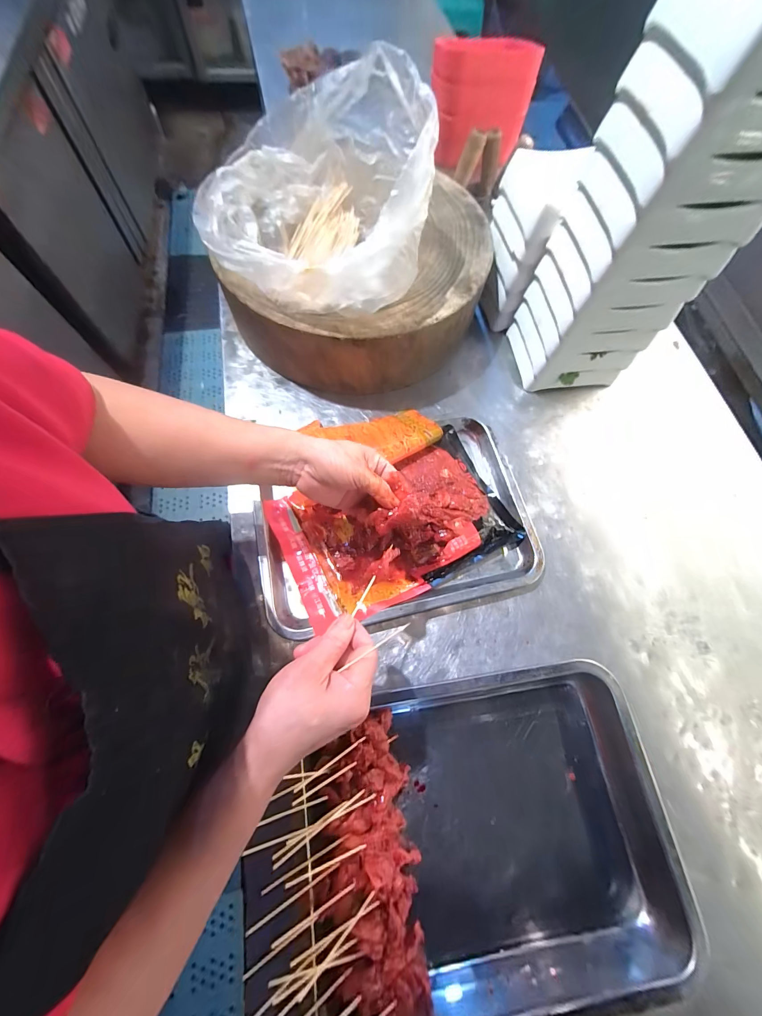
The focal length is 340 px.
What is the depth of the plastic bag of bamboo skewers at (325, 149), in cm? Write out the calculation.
Endpoints: (374, 44), (373, 313)
Physical span ≈ 32.4 cm
Span in the image = √((374 − 373)² + (313 − 44)²) = 269 px
Depth = focal length × physical span / span in the image = 340 × 32.4 / 269 = 41.0 cm
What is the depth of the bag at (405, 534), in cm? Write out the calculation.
Endpoints: (304, 609), (519, 518)
Physical span ≈ 30.9 cm
Span in the image = √((519 − 304)² + (609 − 518)²) = 233 px
Depth = focal length × physical span / span in the image = 340 × 30.9 / 233 = 45.1 cm
